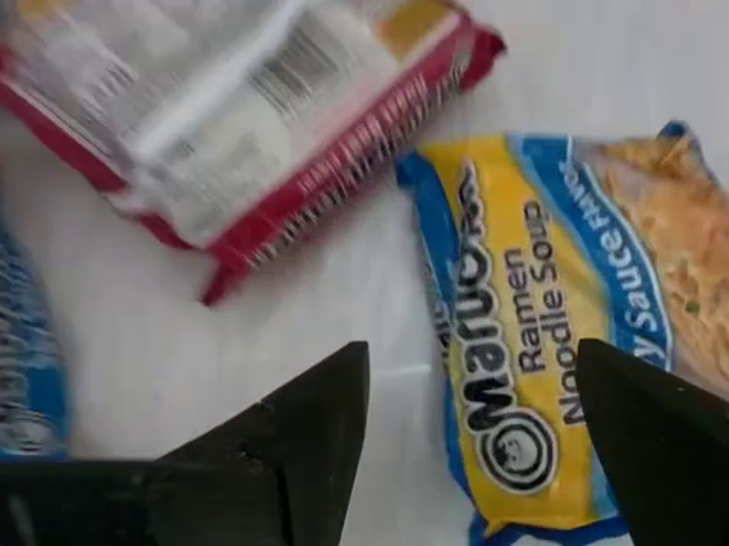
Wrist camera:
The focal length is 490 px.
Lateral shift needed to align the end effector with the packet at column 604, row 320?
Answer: Roughly 4.2 cm right.
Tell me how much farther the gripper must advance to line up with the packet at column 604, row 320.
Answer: 3.4 cm forward.
